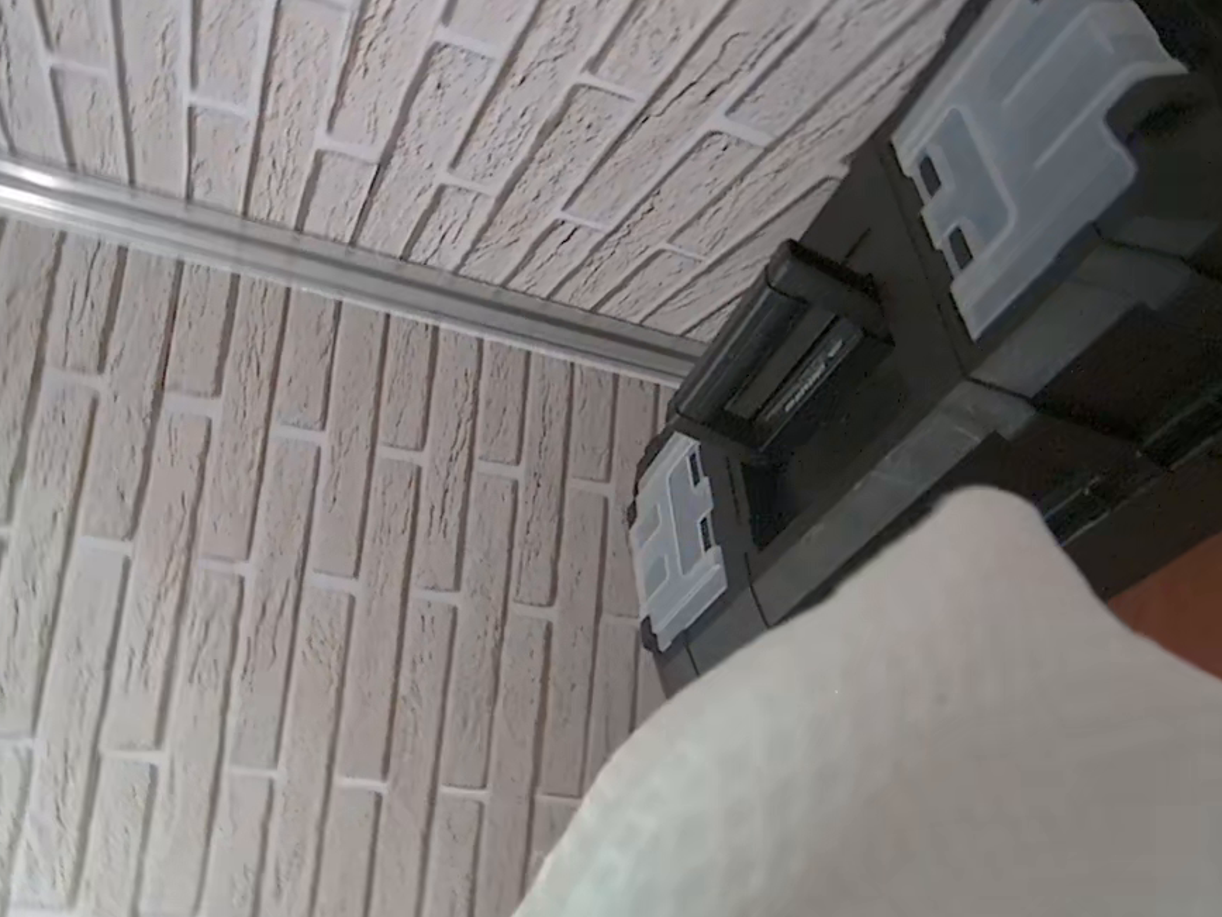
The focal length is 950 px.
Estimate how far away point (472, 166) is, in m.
0.713
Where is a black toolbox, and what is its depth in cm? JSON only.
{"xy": [1139, 272], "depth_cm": 34.1}
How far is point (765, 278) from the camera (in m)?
0.476
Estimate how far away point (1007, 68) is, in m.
0.404
